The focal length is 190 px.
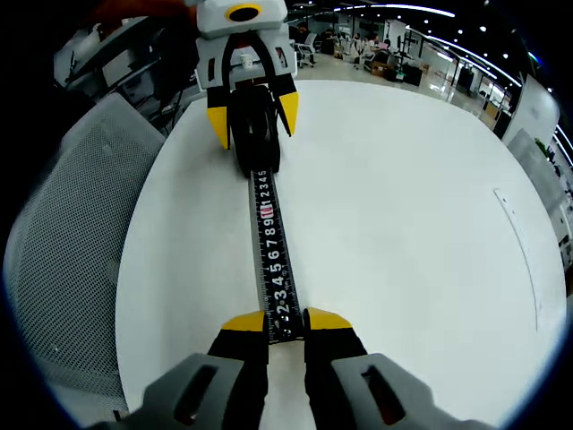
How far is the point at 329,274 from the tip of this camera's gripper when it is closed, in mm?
38

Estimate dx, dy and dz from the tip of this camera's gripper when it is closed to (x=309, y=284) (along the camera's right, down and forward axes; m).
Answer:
(0.011, -0.014, 0.014)

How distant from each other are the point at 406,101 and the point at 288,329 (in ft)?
1.846

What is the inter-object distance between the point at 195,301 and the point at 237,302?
38 millimetres

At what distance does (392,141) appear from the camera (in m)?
0.242

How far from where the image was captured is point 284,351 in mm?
112

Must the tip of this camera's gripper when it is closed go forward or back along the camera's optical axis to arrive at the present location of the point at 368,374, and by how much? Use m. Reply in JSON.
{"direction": "back", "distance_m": 0.078}

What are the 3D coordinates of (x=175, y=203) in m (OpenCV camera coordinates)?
(-0.131, -0.021, 0.189)

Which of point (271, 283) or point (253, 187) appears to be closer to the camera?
point (271, 283)

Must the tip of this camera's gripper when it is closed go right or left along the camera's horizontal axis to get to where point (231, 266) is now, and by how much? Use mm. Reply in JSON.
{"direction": "left", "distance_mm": 53}

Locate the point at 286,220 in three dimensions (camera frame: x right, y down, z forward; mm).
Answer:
(-4, -1, 170)

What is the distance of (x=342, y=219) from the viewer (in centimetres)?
16.9

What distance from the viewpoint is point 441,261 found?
0.458 feet

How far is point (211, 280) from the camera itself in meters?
0.142

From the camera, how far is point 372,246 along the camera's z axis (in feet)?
0.502

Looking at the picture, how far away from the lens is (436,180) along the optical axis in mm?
197

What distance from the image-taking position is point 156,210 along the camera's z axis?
0.186 meters

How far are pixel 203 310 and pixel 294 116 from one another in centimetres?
19.9

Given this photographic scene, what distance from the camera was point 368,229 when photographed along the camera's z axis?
0.162 meters

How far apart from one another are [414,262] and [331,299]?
8.5cm

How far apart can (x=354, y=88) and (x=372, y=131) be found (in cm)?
24.3

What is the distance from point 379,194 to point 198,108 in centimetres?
42.0

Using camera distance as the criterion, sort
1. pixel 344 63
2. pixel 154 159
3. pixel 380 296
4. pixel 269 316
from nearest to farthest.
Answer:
pixel 269 316, pixel 380 296, pixel 154 159, pixel 344 63

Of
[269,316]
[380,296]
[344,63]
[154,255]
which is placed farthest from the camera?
[344,63]

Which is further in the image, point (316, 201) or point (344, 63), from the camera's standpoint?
point (344, 63)

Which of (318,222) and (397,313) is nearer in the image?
(397,313)

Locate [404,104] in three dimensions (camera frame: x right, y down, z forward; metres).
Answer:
(0.287, -0.296, 0.343)
